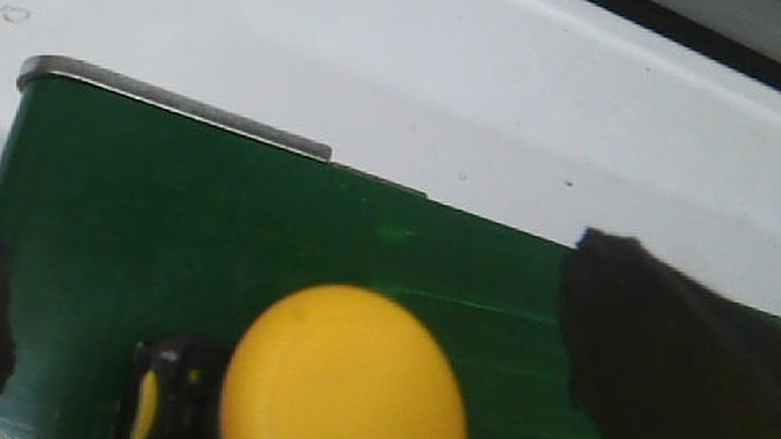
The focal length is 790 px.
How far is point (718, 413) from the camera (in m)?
0.075
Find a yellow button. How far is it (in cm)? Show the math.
Location: (341, 399)
Edges: (221, 410), (463, 410)
Size in pixels = 463 - 221 = 242 px
Real size ≈ 4.3 cm
Distance = focal length · real size / size in pixels = 790 · 4.3 / 242 = 14.0 cm
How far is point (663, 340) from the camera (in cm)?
8.4
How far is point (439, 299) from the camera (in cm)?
21.2
